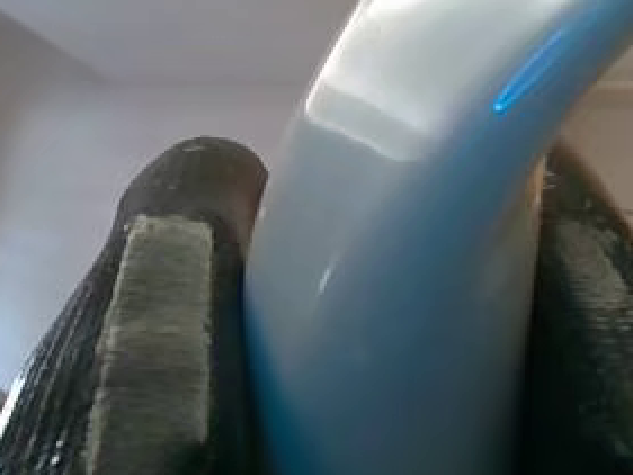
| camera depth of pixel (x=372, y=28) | 68mm |
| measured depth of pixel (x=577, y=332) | 62mm |
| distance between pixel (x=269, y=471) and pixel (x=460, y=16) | 34mm |
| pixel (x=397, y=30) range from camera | 65mm |
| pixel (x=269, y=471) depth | 63mm |
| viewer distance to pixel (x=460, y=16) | 63mm |
